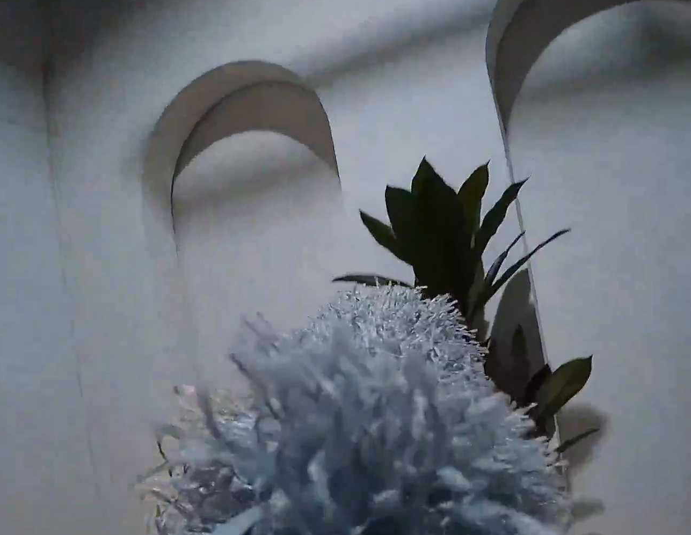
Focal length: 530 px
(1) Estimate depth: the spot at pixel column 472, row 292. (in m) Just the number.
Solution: 1.35
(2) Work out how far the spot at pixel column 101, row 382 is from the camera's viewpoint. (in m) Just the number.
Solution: 1.94
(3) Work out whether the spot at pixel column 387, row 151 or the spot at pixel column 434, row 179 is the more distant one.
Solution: spot at pixel column 387, row 151
